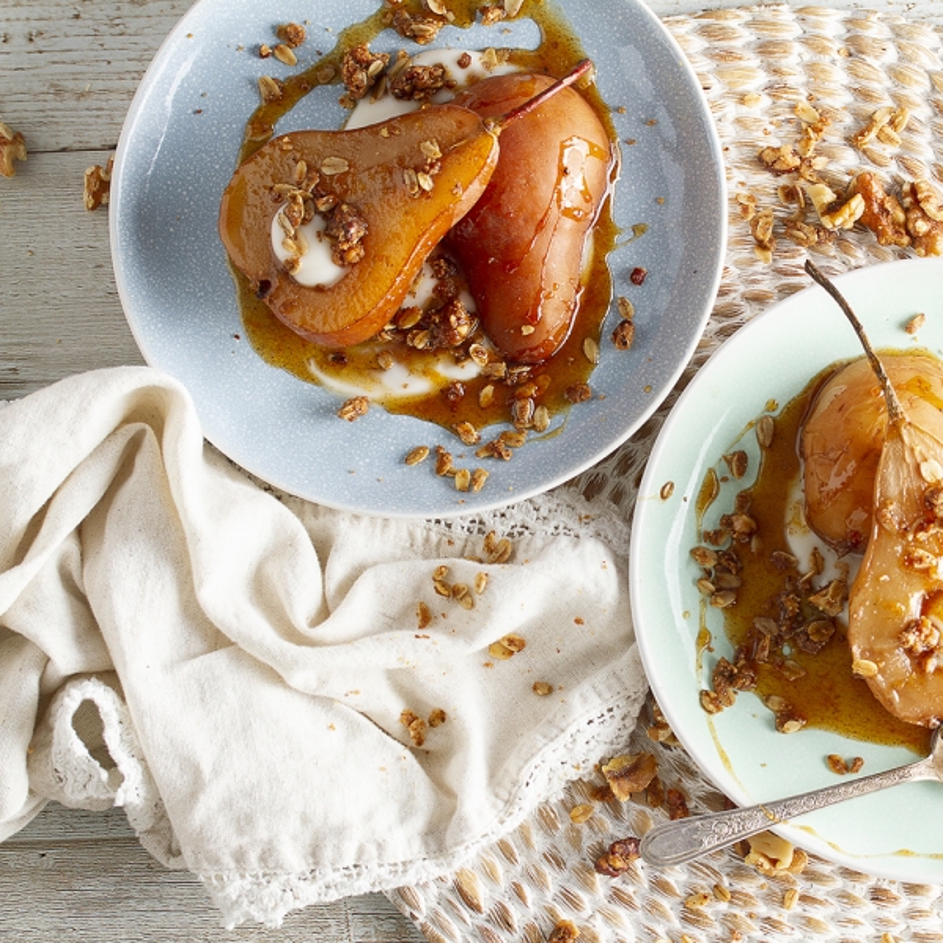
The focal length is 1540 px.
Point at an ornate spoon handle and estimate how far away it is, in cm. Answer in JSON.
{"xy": [763, 818], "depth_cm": 50.4}
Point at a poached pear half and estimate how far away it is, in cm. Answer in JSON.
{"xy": [374, 203], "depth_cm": 47.4}
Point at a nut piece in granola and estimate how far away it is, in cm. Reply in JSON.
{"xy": [880, 211], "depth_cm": 52.8}
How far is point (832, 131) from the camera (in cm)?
53.6
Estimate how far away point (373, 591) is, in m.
0.52
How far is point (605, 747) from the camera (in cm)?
52.7
